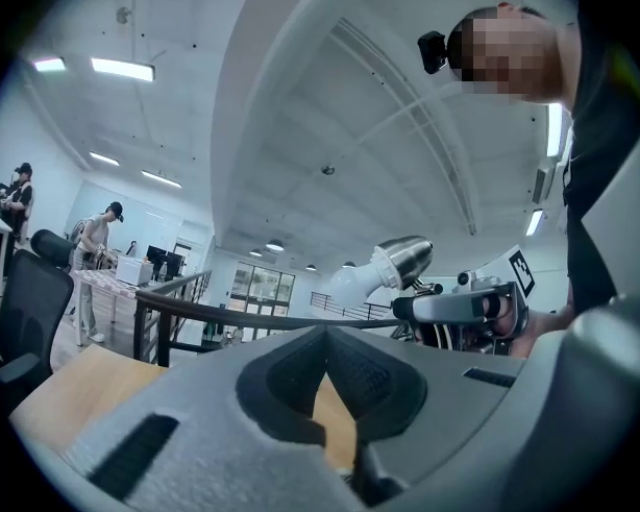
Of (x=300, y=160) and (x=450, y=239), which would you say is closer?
(x=300, y=160)

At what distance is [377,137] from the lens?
209.3cm

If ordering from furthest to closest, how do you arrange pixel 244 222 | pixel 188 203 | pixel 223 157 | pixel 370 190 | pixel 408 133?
pixel 244 222 → pixel 188 203 → pixel 370 190 → pixel 408 133 → pixel 223 157

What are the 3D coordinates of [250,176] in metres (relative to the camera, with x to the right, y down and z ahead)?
(-1.825, -2.058, 3.663)

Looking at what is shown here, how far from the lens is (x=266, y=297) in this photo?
7.428m

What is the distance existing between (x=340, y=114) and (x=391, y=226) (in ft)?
12.797

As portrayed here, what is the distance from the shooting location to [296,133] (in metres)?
2.331

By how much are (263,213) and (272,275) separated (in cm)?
329.9

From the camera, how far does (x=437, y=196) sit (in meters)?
3.016

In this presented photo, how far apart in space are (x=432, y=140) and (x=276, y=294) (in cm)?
793.0

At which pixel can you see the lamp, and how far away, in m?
(398, 265), 0.167 m

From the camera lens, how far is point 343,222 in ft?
17.587

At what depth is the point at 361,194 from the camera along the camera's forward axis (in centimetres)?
370.3

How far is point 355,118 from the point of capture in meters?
1.855

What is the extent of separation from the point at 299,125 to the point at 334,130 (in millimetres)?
587

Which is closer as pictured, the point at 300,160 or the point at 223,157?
the point at 223,157

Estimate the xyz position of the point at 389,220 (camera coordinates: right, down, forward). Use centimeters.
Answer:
(215.6, -109.8, 457.3)

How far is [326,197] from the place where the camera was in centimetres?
411.3
